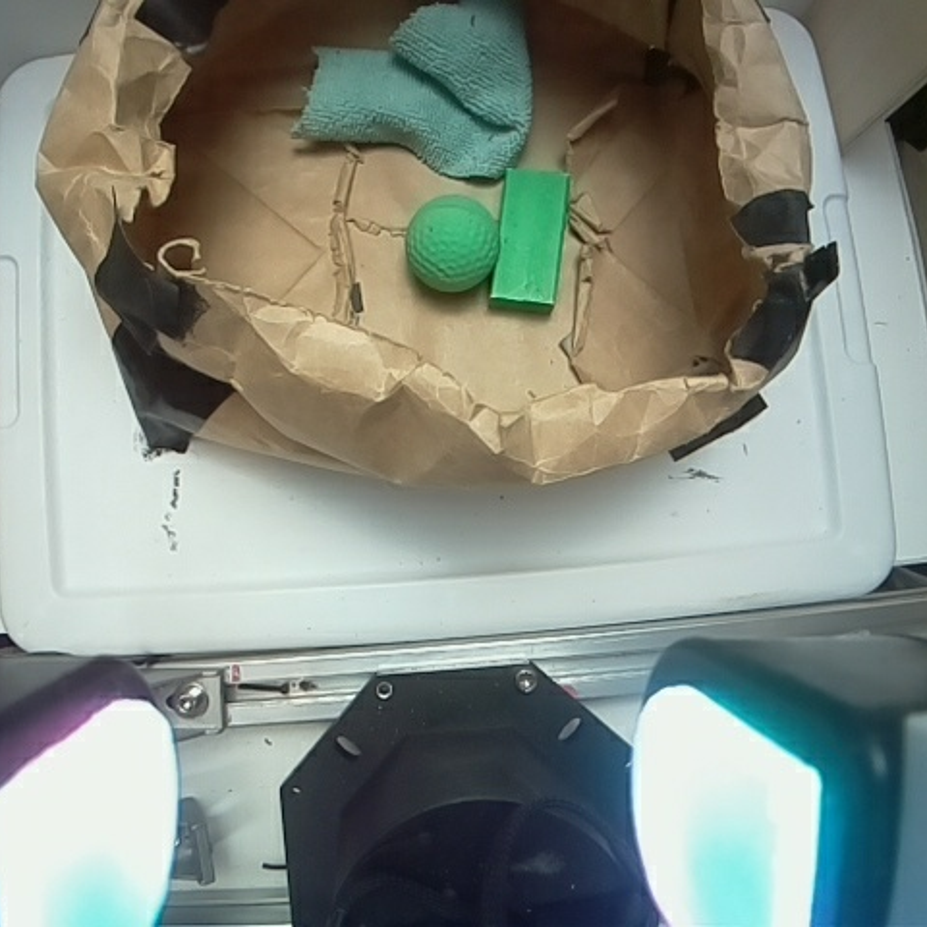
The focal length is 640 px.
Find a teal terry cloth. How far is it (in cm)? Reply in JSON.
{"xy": [439, 89], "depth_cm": 27.7}
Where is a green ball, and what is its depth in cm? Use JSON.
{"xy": [450, 244], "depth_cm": 26.1}
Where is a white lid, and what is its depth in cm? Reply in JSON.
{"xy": [431, 553], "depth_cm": 28.3}
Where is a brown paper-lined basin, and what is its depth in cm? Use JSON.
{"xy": [431, 433], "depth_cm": 18.1}
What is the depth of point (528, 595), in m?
0.282
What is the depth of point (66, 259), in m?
0.297
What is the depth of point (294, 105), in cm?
28.5
